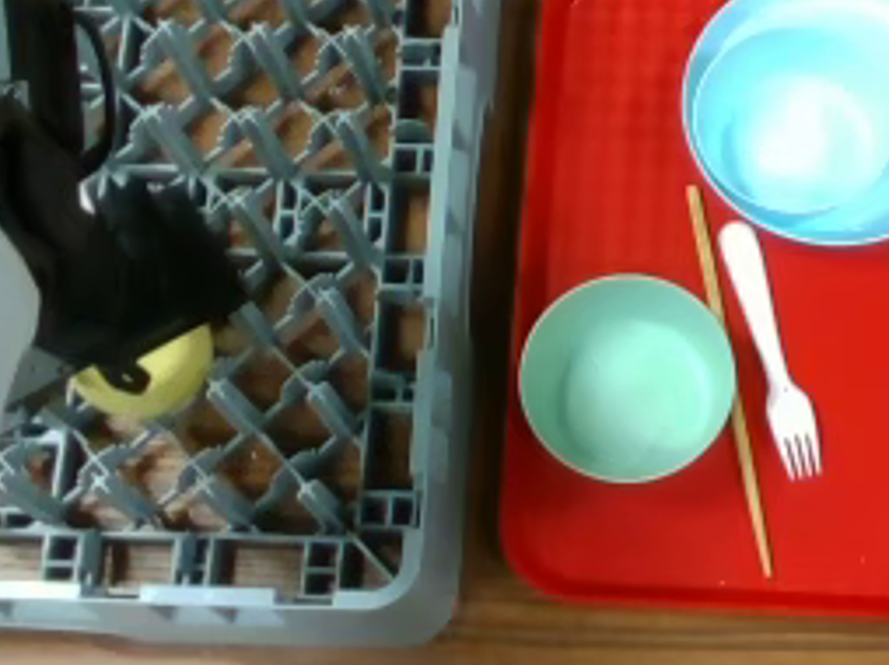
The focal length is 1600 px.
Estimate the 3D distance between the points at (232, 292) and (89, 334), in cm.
7.6
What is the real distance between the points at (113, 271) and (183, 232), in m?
0.077
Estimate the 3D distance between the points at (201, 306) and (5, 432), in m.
0.106
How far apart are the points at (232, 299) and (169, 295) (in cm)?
3.1
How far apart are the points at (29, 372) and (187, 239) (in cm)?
9.2
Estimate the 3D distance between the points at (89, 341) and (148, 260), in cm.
4.9
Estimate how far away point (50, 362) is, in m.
0.697
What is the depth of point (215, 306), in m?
0.730
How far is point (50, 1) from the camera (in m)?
0.633
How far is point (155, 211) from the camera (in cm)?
71.6
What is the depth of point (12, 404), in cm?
69.2
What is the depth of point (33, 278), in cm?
54.6
